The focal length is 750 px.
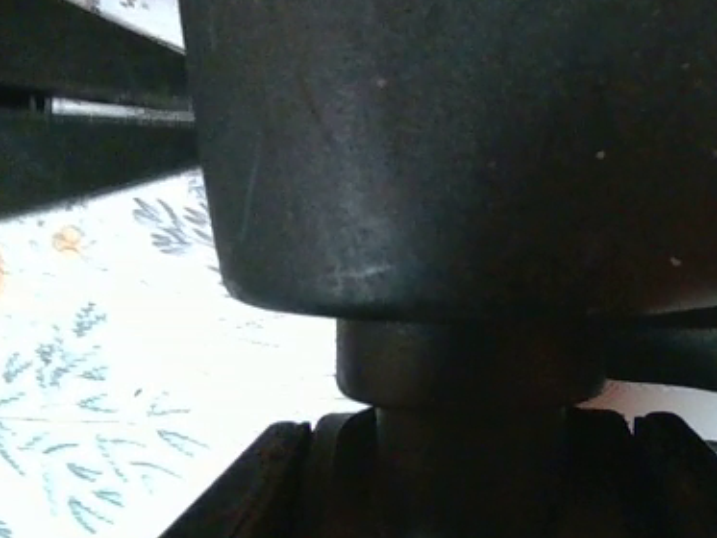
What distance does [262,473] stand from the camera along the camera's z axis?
0.08 meters

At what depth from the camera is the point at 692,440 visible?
0.08 meters

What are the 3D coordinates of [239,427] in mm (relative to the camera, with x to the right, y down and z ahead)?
(-49, 67, 333)

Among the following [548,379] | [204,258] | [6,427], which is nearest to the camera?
[548,379]

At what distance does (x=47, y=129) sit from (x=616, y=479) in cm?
11.6

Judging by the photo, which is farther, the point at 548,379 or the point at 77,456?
the point at 77,456

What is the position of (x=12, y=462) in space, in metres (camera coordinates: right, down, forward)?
(-0.152, 0.084, 0.359)

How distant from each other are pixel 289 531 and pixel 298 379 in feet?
0.79

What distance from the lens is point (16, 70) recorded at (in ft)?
0.46

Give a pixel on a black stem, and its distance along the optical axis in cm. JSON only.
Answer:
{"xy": [460, 496], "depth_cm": 7.3}

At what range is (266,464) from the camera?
0.08 metres

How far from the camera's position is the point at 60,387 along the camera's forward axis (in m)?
0.35

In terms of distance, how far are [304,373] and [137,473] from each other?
9.0 centimetres

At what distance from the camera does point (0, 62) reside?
13.9 cm

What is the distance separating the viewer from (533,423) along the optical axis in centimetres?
7.1

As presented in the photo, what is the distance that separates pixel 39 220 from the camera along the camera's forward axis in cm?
33.4

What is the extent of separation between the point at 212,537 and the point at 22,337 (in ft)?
1.01

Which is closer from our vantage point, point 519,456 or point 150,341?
point 519,456
